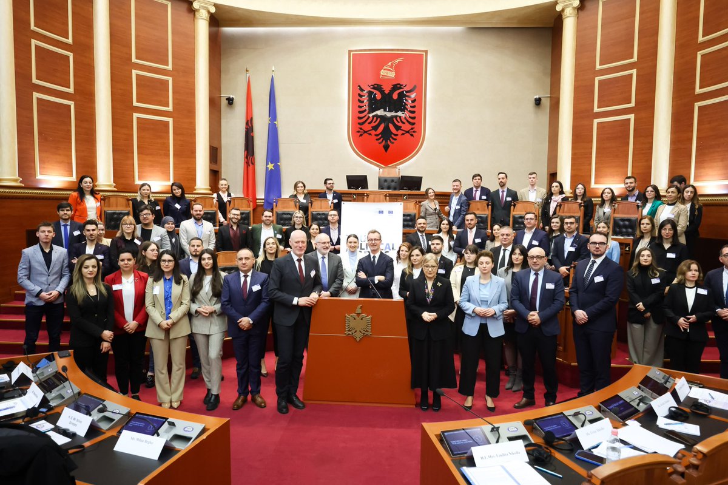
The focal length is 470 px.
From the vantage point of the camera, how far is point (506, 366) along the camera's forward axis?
16.7 feet

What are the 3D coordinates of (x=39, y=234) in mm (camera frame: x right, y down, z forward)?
(-2989, -73, 4301)

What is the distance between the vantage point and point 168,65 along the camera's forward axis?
891 cm

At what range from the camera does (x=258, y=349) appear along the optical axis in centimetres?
404

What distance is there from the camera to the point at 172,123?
903 cm

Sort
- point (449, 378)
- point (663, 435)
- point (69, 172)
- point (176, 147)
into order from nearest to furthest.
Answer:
point (663, 435) → point (449, 378) → point (69, 172) → point (176, 147)

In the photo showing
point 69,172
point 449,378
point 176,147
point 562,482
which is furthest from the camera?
point 176,147

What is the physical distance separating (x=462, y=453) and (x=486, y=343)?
223cm

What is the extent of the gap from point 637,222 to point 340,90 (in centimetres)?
673

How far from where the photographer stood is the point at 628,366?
4.52 metres

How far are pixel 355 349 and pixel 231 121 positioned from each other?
8016 millimetres

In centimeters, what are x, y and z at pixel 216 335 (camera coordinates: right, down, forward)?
(-126, 80, 401)

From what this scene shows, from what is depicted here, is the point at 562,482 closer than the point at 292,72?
Yes

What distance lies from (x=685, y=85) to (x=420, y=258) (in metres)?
5.94

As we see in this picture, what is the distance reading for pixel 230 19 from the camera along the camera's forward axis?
9.95 meters

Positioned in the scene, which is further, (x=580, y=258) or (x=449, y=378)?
(x=580, y=258)

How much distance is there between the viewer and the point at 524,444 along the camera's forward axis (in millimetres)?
2012

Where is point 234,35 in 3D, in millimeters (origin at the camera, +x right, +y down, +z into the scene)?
(-2880, -4600, 10375)

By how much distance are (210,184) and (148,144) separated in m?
1.56

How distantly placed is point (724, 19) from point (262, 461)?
26.9 feet

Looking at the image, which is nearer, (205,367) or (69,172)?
(205,367)

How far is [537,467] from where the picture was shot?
185 centimetres

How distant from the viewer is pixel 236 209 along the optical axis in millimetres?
5730
